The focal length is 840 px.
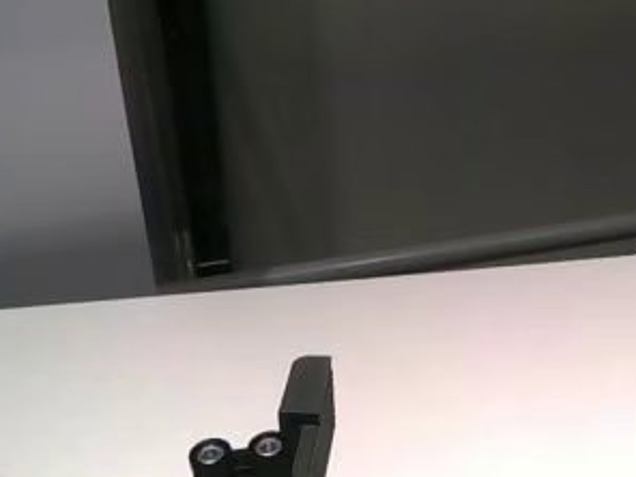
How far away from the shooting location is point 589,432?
32.6 cm

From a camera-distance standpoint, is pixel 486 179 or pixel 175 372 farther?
pixel 486 179

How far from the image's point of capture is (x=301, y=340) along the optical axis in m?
0.410

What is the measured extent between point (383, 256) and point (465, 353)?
0.339 meters

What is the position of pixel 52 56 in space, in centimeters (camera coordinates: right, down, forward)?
(-13.9, -9.7, 46.5)

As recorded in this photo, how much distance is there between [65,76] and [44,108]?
0.022 meters

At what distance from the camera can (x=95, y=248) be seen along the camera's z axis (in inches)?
20.22

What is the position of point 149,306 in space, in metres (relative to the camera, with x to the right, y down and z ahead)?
(-0.084, 0.033, 0.454)

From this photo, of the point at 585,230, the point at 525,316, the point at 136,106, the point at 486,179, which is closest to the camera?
the point at 525,316

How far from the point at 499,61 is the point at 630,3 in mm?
159

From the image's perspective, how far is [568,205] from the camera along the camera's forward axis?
944 millimetres

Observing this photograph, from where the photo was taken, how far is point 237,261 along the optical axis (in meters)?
0.953

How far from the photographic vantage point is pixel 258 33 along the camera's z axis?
32.83 inches

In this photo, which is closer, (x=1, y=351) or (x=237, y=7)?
(x=1, y=351)

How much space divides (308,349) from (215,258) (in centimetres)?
57.0

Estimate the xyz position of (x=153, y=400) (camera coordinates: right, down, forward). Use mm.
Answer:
(-67, 68, 380)

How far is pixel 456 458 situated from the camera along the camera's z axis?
0.324 metres

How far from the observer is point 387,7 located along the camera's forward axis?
0.824 m

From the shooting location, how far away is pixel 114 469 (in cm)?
34.3

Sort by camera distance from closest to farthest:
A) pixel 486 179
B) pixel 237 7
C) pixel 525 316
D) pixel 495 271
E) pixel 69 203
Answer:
pixel 525 316 → pixel 495 271 → pixel 69 203 → pixel 237 7 → pixel 486 179

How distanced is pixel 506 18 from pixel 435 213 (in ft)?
0.747

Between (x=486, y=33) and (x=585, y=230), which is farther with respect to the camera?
(x=486, y=33)

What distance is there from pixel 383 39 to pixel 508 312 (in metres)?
0.487
